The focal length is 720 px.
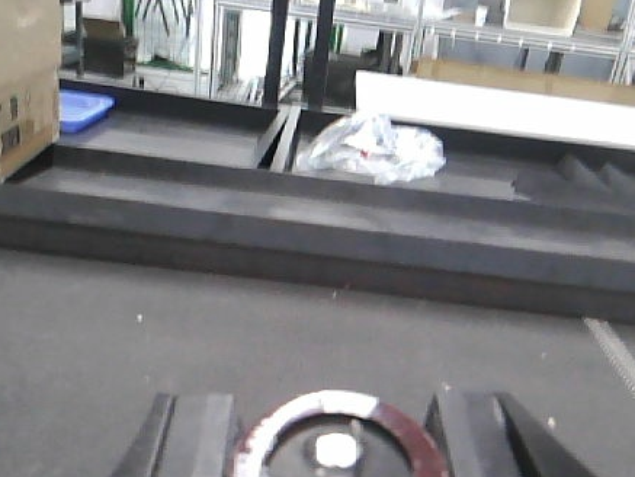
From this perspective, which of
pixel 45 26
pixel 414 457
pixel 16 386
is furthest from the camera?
pixel 45 26

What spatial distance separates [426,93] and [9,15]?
1.505 meters

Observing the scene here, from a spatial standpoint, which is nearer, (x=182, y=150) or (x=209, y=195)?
(x=209, y=195)

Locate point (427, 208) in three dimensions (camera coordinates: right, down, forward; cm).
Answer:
(15.7, -4.2, 101.9)

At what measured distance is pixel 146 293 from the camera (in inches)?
29.42

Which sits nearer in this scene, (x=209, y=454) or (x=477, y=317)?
(x=209, y=454)

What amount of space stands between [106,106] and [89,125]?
85mm

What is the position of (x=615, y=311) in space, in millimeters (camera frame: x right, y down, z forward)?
(333, 82, 797)

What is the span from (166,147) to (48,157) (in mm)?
490

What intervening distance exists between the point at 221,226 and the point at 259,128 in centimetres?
92.9

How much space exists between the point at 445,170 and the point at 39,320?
3.534 feet

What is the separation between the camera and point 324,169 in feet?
4.703

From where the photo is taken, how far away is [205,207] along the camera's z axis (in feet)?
3.195

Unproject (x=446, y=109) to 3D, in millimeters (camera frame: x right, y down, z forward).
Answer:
(358, -356, 1989)

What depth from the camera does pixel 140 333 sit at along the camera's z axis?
677 millimetres

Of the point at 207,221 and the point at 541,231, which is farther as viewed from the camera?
the point at 541,231

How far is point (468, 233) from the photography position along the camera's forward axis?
0.969 m

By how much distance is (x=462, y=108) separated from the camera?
203.1 centimetres

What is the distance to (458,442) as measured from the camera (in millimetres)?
96

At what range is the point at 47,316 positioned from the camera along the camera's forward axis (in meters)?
0.686

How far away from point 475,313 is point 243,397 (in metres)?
0.301

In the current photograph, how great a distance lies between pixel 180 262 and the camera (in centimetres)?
80.0

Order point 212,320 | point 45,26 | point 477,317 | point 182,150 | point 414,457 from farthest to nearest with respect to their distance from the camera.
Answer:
point 182,150
point 45,26
point 477,317
point 212,320
point 414,457
